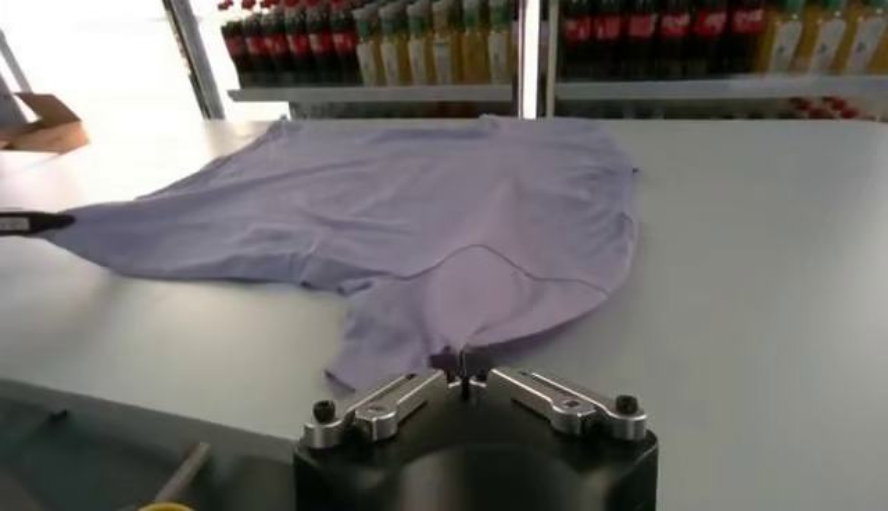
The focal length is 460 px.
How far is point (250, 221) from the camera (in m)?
0.489
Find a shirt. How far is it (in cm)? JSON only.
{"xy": [415, 208], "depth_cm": 48.6}
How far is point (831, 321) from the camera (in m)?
0.310
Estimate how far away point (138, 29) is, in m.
2.142
